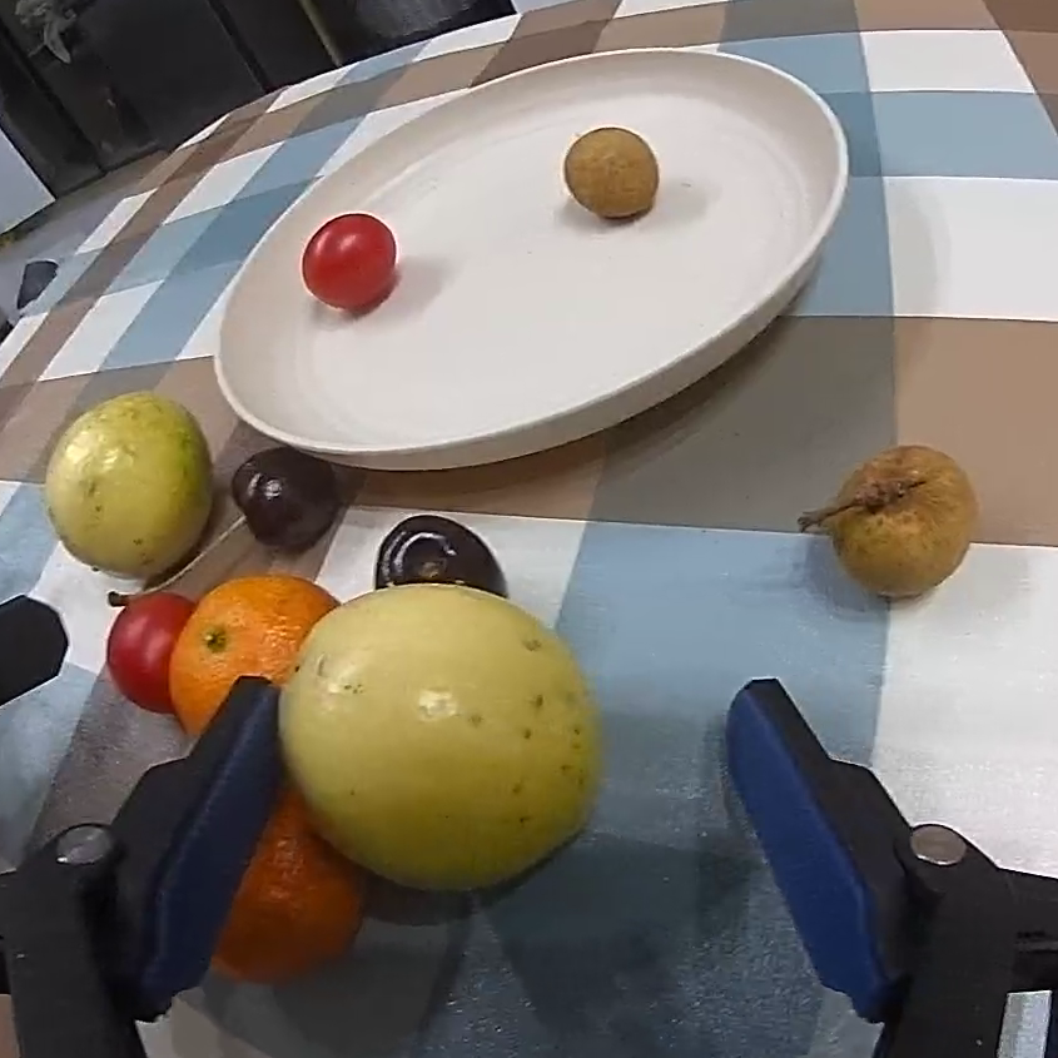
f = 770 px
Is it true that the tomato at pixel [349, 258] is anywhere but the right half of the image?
yes

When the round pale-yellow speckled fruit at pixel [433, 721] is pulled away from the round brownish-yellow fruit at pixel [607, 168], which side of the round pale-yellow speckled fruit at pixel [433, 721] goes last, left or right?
right

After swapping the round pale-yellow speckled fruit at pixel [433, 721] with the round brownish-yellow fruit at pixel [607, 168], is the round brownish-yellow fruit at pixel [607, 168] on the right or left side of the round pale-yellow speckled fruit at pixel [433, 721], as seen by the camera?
left

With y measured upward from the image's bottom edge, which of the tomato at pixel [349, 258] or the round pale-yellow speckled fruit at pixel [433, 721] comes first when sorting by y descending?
the tomato

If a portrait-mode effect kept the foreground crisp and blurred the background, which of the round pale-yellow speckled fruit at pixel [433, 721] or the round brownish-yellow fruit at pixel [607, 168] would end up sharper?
the round pale-yellow speckled fruit

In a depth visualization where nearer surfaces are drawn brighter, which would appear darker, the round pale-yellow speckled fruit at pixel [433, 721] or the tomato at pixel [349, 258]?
the tomato

